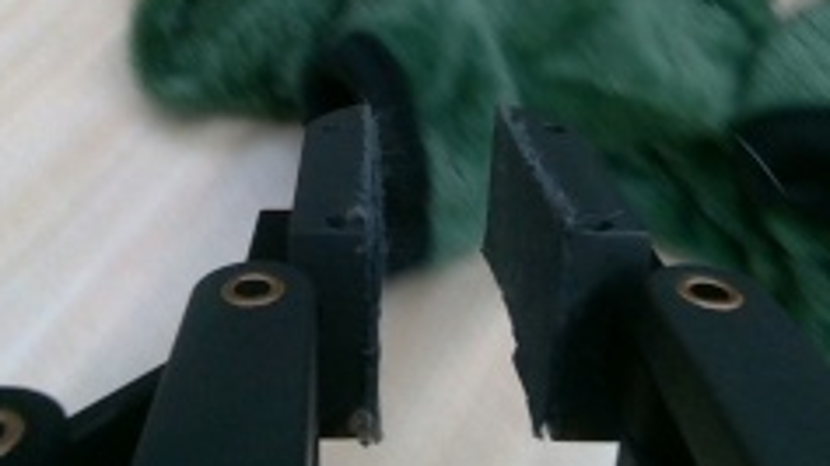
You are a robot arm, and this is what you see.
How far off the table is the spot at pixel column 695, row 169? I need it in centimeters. 2.6 cm.
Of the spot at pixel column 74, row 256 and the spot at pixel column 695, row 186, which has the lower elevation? The spot at pixel column 74, row 256.
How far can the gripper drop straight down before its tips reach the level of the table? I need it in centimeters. 7.7 cm.
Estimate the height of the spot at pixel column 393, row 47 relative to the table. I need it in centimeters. 4.7 cm.
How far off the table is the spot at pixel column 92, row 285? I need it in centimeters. 0.0 cm.
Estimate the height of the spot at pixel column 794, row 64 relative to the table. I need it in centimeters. 4.7 cm.
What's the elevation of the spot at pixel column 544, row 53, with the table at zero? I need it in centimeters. 4.0 cm.
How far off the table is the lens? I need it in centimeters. 17.8 cm.
